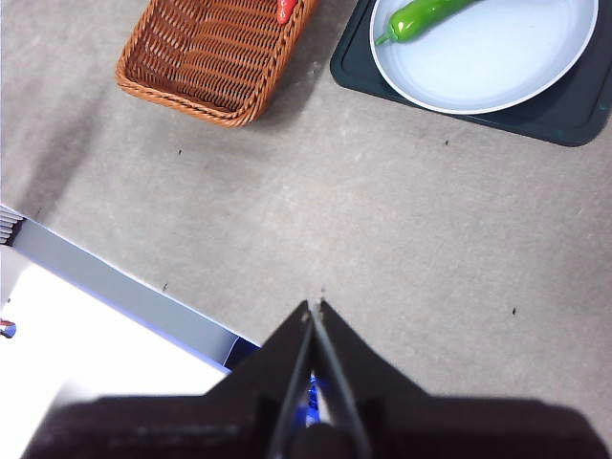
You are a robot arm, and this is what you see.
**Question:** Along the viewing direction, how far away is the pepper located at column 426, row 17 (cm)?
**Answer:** About 42.0 centimeters

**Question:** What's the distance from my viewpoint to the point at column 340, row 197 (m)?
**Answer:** About 0.435 meters

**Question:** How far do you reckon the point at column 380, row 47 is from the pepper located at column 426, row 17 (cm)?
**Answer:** About 5.0 centimeters

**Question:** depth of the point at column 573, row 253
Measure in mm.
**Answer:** About 360 millimeters

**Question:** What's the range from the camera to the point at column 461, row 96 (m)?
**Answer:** About 0.413 meters

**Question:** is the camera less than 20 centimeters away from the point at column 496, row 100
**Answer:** Nope

